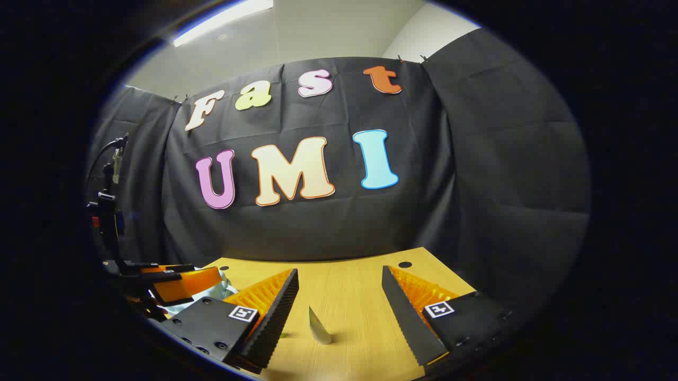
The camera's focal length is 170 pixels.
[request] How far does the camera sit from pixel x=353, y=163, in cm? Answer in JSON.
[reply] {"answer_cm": 74.3}
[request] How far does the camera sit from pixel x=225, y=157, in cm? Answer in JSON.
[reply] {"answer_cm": 71.8}
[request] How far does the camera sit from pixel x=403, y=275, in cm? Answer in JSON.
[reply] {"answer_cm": 11.9}
